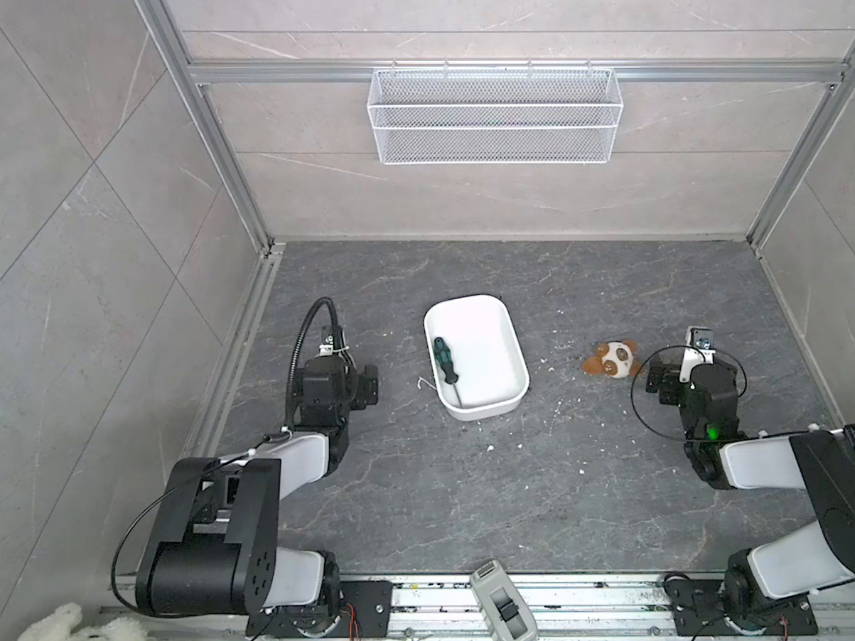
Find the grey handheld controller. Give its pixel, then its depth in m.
(502, 603), 0.720 m
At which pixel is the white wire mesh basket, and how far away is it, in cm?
(412, 121), 90.0 cm
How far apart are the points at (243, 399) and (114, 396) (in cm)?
22.0
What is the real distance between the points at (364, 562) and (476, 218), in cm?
74.1
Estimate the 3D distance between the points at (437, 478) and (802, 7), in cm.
100.5
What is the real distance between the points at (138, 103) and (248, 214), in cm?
36.3
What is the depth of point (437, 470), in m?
0.885
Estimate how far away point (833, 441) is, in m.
0.502
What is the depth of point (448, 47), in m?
0.912
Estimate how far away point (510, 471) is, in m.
0.884
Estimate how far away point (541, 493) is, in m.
0.860
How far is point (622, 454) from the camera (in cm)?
90.3
